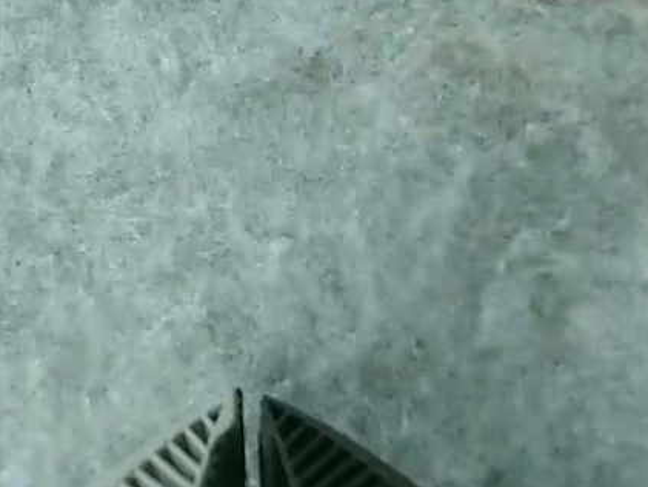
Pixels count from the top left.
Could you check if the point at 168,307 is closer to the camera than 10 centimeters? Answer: No.
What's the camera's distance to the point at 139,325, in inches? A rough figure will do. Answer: About 6 inches.
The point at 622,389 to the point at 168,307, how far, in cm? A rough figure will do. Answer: About 10 centimeters apart.
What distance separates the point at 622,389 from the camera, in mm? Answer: Its depth is about 140 millimeters.
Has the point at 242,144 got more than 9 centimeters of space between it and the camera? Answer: Yes.
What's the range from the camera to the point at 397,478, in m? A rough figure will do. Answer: Somewhere near 0.10 meters.
